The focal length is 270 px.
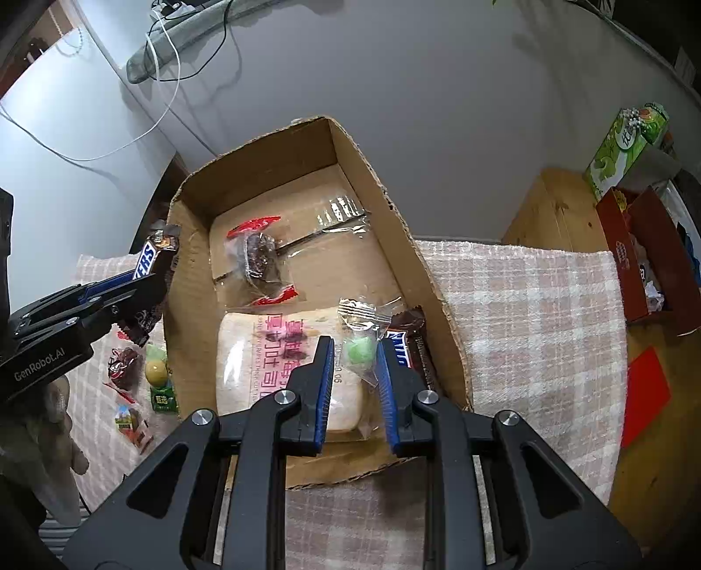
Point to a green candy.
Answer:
(360,349)

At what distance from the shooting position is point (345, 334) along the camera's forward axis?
0.517ft

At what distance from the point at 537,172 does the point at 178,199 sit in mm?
745

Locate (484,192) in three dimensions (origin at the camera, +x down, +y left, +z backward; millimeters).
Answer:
(-230, -360, -650)

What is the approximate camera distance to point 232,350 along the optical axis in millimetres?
167

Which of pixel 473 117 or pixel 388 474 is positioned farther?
pixel 473 117

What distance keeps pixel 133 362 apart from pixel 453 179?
2.405 feet

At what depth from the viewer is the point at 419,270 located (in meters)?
0.15

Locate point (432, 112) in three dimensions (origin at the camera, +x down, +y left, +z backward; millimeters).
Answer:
(-329, -161, -454)

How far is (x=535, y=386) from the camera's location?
158mm

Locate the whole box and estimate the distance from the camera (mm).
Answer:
[408, 246], 155 mm

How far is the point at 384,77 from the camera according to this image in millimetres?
393

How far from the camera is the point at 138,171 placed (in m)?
0.46

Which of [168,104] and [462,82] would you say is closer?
[462,82]

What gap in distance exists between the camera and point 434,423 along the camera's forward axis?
0.219 ft

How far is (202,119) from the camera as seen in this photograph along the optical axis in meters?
0.49

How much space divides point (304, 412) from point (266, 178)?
9.26 inches

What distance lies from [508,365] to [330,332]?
134 millimetres

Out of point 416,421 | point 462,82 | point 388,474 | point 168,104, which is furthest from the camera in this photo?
point 168,104
